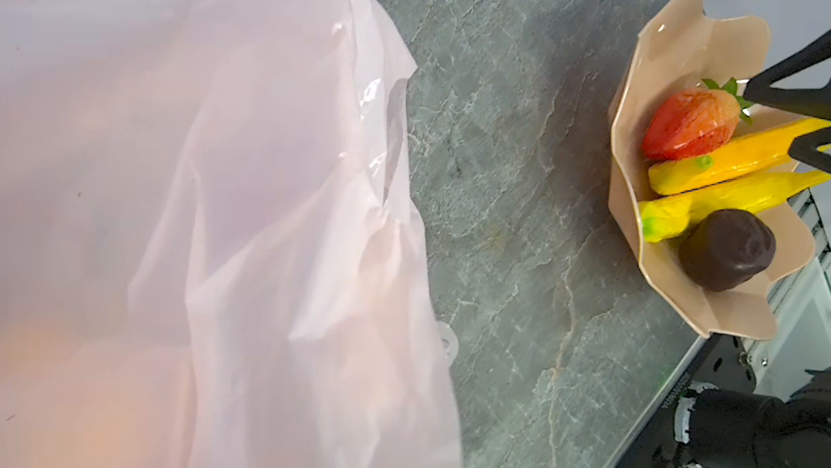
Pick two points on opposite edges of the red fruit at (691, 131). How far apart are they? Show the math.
True size: about 4.9 cm
Opposite edges: (682, 90), (697, 155)
Size in the image = sqrt((697 - 682)^2 + (155 - 90)^2) = 67 px
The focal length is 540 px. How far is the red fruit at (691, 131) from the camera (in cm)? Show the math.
Distance from the camera = focal length * true size / size in the image = 540 * 4.9 / 67 = 39.5 cm
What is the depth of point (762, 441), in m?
0.384
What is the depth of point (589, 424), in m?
0.414
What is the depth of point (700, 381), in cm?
47.3
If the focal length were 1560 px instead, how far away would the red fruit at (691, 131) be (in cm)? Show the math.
Distance from the camera = focal length * true size / size in the image = 1560 * 4.9 / 67 = 114.1 cm
